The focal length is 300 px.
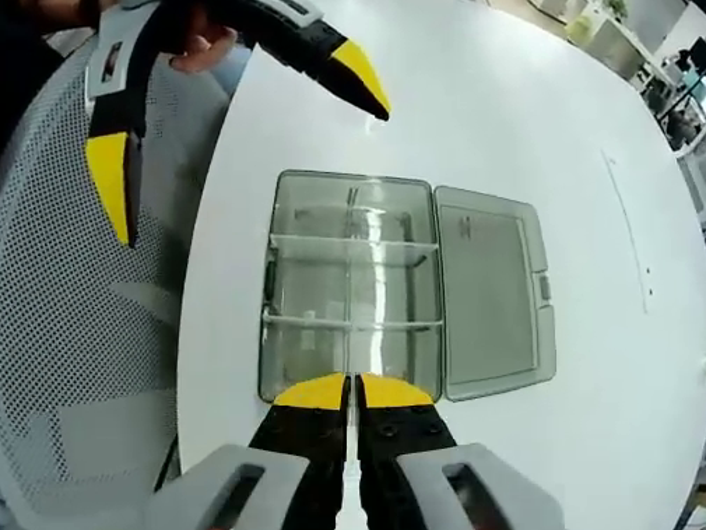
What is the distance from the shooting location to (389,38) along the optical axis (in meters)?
0.344

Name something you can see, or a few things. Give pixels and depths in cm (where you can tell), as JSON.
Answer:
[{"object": "white mesh chair", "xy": [67, 364]}, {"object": "white table", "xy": [543, 112], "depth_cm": 34.4}]

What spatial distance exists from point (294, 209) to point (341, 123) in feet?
0.367

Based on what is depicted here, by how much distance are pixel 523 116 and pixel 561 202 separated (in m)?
0.138

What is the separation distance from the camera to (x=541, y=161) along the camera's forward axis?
30.8 centimetres

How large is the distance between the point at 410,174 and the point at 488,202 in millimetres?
81

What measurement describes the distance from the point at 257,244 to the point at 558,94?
0.561m

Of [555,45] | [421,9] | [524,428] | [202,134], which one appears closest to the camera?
[524,428]

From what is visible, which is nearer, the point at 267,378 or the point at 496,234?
the point at 267,378

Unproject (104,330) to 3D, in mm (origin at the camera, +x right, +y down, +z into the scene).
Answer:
(-198, 59, 170)

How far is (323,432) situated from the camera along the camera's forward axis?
0.070 meters

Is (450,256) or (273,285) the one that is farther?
(450,256)

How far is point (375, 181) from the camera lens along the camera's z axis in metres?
0.216

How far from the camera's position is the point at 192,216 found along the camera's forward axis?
0.257 m

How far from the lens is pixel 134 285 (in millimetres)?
199

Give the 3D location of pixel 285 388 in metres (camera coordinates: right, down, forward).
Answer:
(-0.049, 0.094, 0.205)

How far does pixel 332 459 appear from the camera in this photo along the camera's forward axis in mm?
60

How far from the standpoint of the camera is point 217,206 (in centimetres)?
23.9
